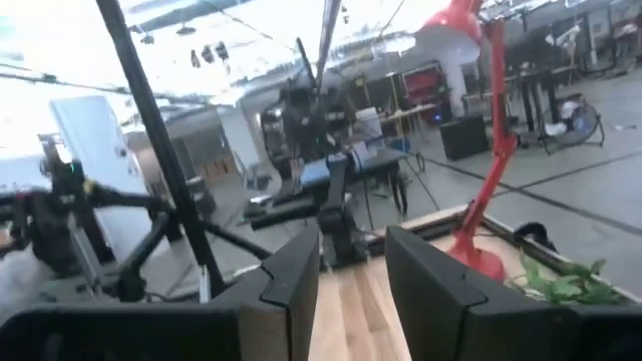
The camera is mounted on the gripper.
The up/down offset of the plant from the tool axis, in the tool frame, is 16.6 centimeters down.
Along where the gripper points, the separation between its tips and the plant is 18.0 centimeters.
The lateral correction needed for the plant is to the right.
